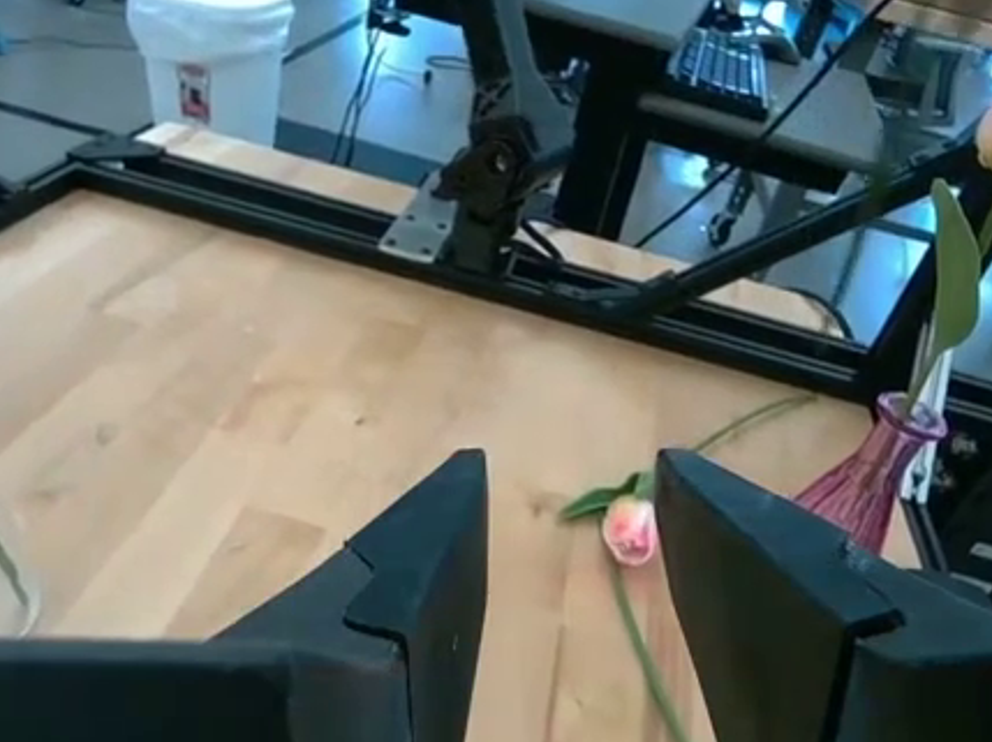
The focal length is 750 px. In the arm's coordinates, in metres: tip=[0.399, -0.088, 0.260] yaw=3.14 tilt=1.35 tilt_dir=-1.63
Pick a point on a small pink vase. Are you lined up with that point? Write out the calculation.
Small pink vase: at (875, 470)
Where the gripper would land if it went straight down: below the image
Gap right in the image ~ 0.224 m
Gap up in the image ~ 0.217 m
Image right, in the arm's axes = (cos(yaw), sin(yaw)) = (cos(3.14), sin(3.14)) = (-1.000, 0.002)
Image up, in the arm's axes = (-sin(yaw), cos(yaw)) = (-0.002, -1.000)
Move = gap right * image right + gap up * image up = 0.224 * (-1.000, 0.002) + 0.217 * (-0.002, -1.000) = (-0.224, -0.217) m
Target = tip + move = (0.399, -0.088) + (-0.224, -0.217) = (0.175, -0.305) m
Length of the move = sqrt((-0.224)**2 + (-0.217)**2) = 0.312 m
Lined up (within 0.02 m)? 0.312 >= 0.02, so no
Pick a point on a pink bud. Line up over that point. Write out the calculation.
Pink bud: at (627, 528)
Where the gripper would land if it went straight down: below the image
Gap right in the image ~ 0.129 m
Gap up in the image ~ 0.259 m
Image right, in the arm's axes = (cos(yaw), sin(yaw)) = (cos(3.14), sin(3.14)) = (-1.000, 0.002)
Image up, in the arm's axes = (-sin(yaw), cos(yaw)) = (-0.002, -1.000)
Move = gap right * image right + gap up * image up = 0.129 * (-1.000, 0.002) + 0.259 * (-0.002, -1.000) = (-0.130, -0.259) m
Target = tip + move = (0.399, -0.088) + (-0.130, -0.259) = (0.269, -0.347) m
Length of the move = sqrt((-0.130)**2 + (-0.259)**2) = 0.290 m
Lined up before the move (within 0.02 m)? 0.290 >= 0.02, so no
